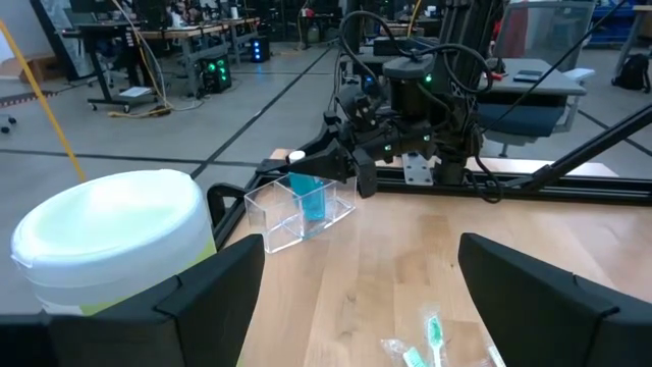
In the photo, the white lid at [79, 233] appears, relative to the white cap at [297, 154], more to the left.
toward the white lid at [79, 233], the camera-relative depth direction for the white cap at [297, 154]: closer
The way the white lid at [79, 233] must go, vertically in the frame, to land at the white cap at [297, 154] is up.
